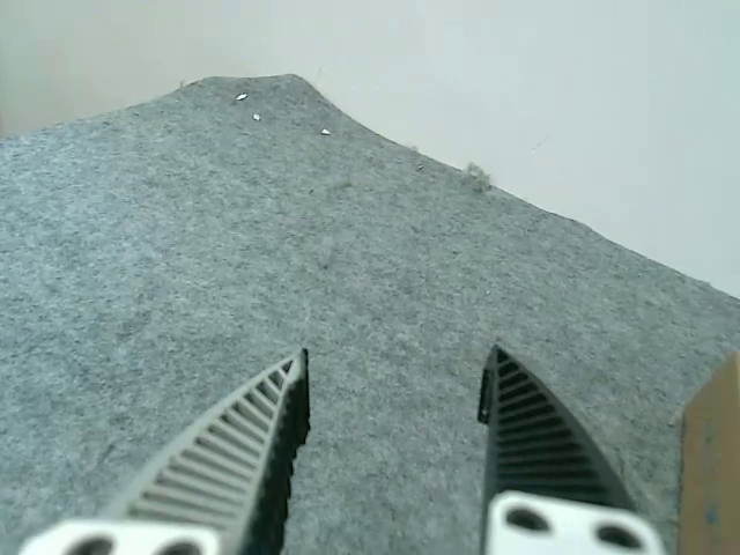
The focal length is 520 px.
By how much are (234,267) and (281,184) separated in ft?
0.31

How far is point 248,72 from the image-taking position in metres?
0.50

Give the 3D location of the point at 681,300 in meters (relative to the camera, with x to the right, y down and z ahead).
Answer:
(0.205, 0.012, 0.341)

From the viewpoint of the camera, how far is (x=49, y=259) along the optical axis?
0.27 metres

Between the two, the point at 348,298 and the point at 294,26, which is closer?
the point at 348,298

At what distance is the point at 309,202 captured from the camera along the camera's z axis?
1.159 ft

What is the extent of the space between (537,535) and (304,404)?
0.206 feet

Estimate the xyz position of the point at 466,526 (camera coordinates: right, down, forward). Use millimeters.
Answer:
(40, 97, 208)

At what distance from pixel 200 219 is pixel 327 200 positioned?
0.282 feet

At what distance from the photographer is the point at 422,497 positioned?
0.703 feet

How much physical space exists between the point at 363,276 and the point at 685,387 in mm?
187

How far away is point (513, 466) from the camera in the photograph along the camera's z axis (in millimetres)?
95

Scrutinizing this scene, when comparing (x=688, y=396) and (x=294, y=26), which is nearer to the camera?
(x=688, y=396)

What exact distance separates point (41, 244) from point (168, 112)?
0.570ft

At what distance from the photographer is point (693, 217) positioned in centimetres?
36.8

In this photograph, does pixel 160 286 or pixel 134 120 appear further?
pixel 134 120

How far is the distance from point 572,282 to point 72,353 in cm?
28.7

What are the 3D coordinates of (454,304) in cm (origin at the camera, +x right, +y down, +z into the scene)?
(5.1, 1.4, 30.4)

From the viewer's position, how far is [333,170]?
0.39 meters

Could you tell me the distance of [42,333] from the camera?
23.9 centimetres

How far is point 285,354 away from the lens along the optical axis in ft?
0.84
